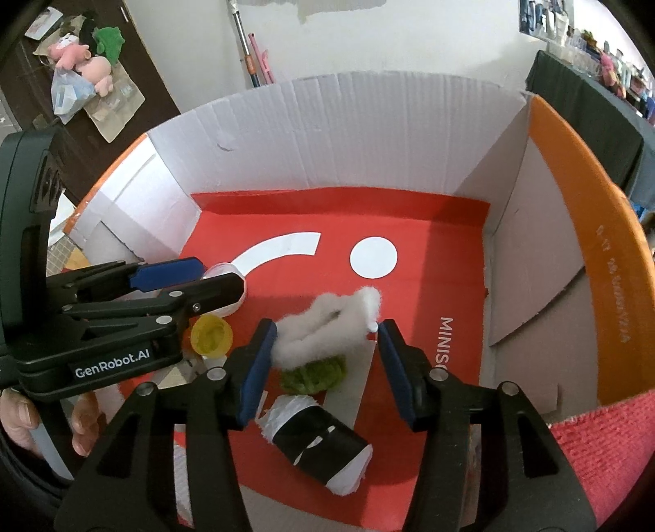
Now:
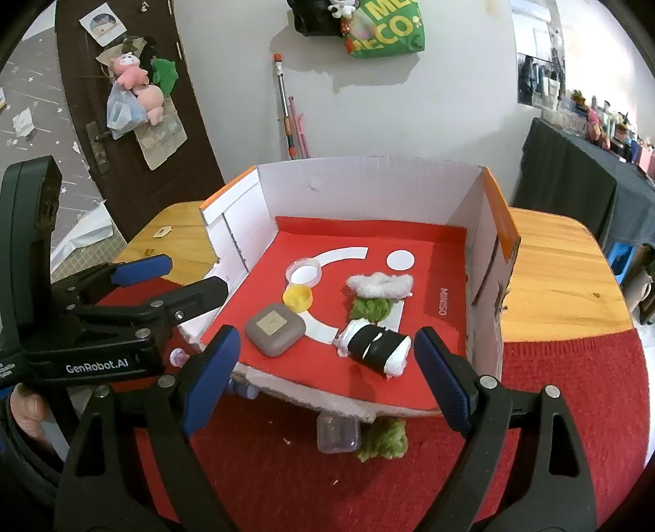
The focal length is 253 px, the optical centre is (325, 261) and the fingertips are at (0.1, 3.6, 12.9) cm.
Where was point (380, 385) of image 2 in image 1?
[326, 497]
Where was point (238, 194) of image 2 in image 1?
[126, 180]
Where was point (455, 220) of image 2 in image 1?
[470, 187]
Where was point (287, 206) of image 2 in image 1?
[201, 178]
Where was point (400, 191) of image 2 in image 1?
[366, 136]
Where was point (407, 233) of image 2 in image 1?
[386, 206]
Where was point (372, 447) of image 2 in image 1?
out of view
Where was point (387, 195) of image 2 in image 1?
[343, 145]
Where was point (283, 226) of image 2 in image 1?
[204, 205]
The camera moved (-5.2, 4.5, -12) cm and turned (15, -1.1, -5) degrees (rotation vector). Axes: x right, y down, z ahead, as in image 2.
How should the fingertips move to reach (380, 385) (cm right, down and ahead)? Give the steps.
Same point in image 1: (326, 497)
Lens distortion: too large to triangulate
Depth by eye ≈ 17.8 cm
Right of the camera ≈ 4.3 cm
Down from the camera ≈ 9.7 cm
Offset = (right, down, depth) − fingertips = (4.3, 9.7, 17.8) − (0.1, 3.6, 12.9) = (4.2, 6.1, 4.9) cm
If I closed now, would that point be between the fingertips? no
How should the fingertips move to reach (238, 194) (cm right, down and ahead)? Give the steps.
Same point in image 1: (126, 180)
Lens distortion: too large to triangulate
Depth by eye ≈ 28.2 cm
Right of the camera ≈ -10.3 cm
Down from the camera ≈ -7.9 cm
Offset = (right, down, depth) − fingertips = (-10.3, -7.9, 28.2) − (0.1, 3.6, 12.9) = (-10.4, -11.5, 15.3) cm
If I closed now, would that point be between the fingertips? no
